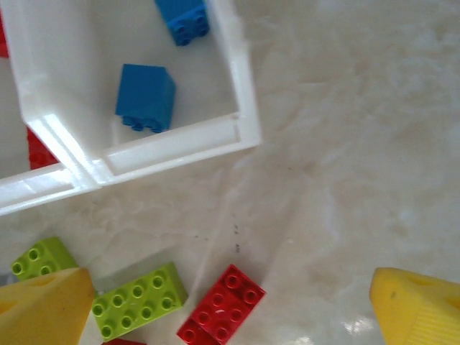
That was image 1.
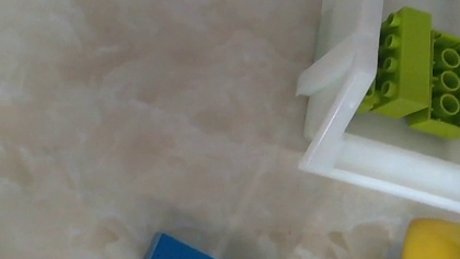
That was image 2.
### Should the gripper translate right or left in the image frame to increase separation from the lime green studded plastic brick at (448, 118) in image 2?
left

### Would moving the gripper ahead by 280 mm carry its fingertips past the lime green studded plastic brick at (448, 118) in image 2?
Yes

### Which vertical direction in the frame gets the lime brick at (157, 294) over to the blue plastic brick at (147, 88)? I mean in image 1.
up

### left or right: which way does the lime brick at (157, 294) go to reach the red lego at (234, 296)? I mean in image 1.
right

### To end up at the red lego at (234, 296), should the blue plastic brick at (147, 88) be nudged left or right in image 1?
right

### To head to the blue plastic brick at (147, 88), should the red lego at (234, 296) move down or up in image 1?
up

